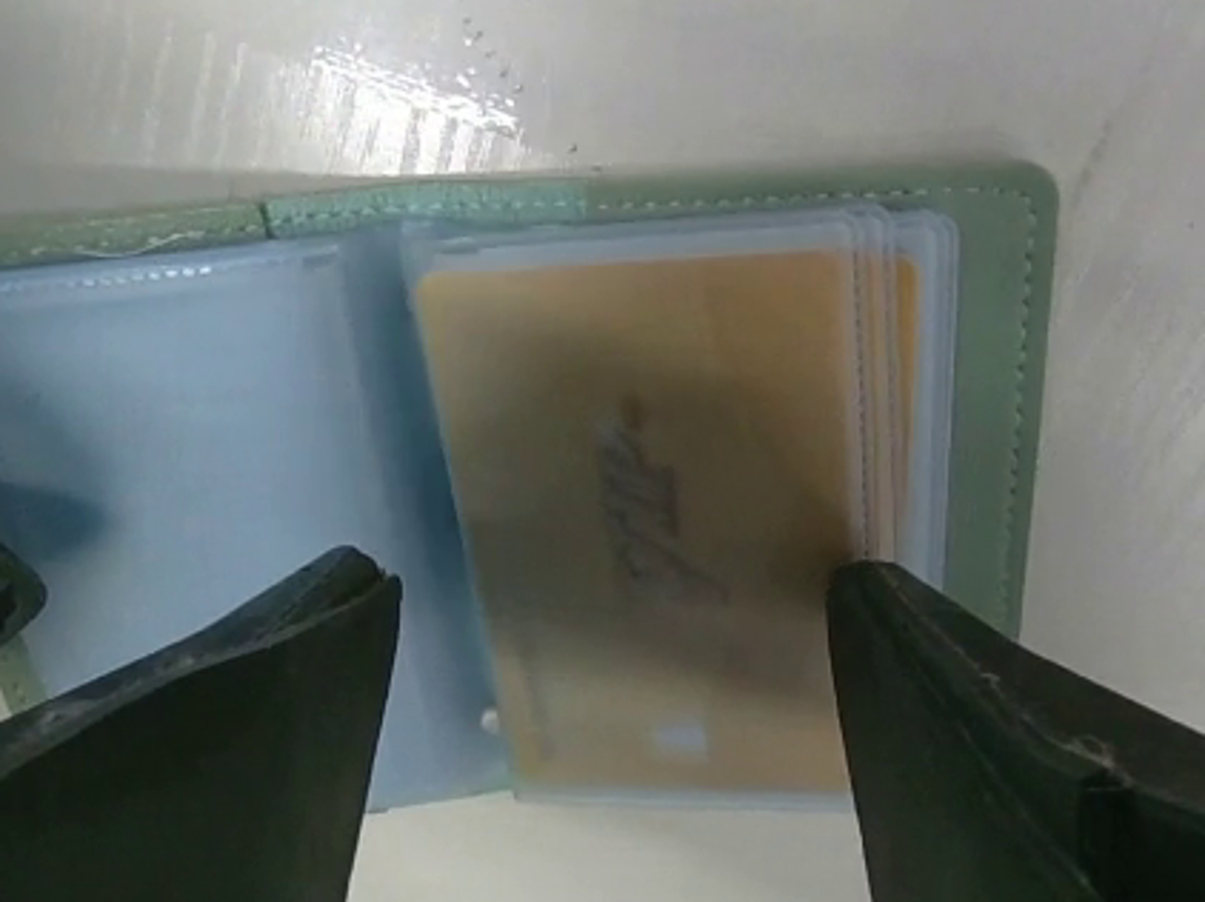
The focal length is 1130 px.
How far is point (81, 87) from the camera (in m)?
0.15
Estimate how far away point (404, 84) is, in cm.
14.4
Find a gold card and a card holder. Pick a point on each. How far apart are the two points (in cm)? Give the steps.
Gold card: at (649, 418), depth ~ 14.3 cm
Card holder: at (218, 406), depth ~ 15.5 cm
Gap in the image plane ~ 5.9 cm
Depth gap = 15.5 - 14.3 = 1.2 cm
Total distance = sqrt(gap in the image plane**2 + depth gap**2) = sqrt(5.9**2 + 1.2**2) = 6.0 cm
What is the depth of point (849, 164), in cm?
14.0
